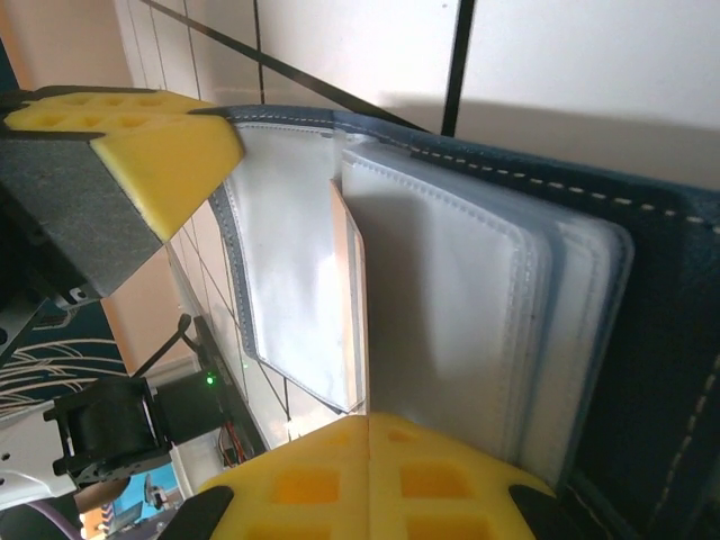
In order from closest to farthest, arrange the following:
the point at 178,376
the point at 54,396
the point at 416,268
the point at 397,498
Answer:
the point at 397,498
the point at 416,268
the point at 178,376
the point at 54,396

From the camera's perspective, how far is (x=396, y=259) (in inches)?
3.42

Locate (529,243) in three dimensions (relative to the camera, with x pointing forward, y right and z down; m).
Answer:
(0.059, 0.022, -0.004)

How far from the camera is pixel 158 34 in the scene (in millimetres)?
295

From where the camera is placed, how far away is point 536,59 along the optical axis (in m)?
0.065

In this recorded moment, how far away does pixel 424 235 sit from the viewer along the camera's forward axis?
0.078 meters

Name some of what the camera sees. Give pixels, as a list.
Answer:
- clear sleeves [450,304]

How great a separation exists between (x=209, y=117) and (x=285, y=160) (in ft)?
0.099

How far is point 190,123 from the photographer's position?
13.3cm

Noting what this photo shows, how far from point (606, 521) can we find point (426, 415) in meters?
0.034

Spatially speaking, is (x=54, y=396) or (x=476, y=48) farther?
(x=54, y=396)

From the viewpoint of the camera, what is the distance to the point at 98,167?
4.82 inches

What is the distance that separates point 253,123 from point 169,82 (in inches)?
8.50

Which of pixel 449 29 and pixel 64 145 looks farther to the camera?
pixel 64 145

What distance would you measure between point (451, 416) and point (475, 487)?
19 mm

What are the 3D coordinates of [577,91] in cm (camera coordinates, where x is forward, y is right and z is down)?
(6.1, 3.0, -2.5)

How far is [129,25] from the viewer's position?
387 millimetres

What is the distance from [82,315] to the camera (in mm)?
675
